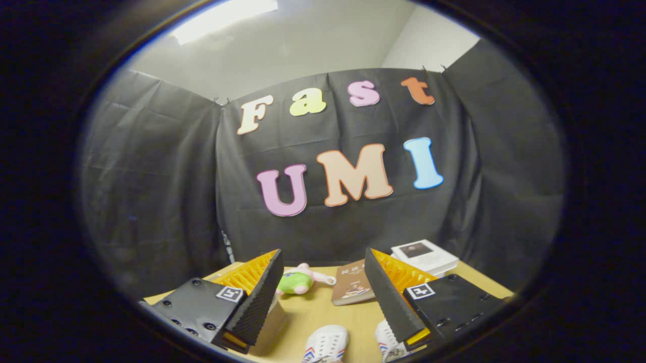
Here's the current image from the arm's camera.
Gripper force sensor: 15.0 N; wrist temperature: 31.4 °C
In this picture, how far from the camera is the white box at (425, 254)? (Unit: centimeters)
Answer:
46.1 cm.
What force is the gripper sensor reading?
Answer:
15.0 N
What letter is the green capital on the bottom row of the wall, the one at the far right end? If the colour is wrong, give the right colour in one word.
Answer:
Blue
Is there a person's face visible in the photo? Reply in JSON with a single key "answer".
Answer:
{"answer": "no"}
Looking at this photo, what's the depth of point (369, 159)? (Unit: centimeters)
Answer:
83.8 cm.
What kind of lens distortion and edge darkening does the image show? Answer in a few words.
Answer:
Fisheye distortion with black edges
